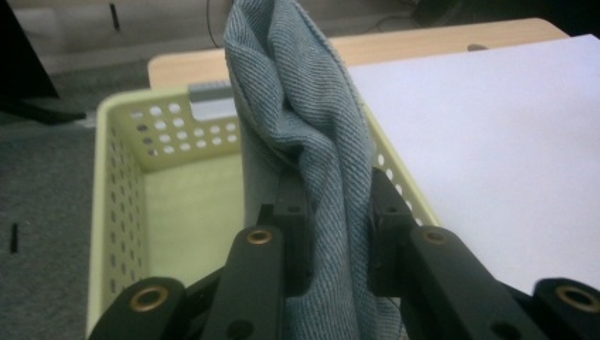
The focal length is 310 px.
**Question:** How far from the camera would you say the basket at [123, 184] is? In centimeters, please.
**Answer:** Close to 23.1 cm.

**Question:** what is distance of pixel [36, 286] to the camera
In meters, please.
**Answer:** Its depth is about 0.804 m.

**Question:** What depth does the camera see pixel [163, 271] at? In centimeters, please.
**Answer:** 24.7 cm.

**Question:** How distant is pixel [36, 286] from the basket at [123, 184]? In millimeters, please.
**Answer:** Estimated: 856 mm.

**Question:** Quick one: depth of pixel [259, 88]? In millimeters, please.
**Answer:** Its depth is about 90 mm.

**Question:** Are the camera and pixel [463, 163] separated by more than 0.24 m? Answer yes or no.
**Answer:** Yes

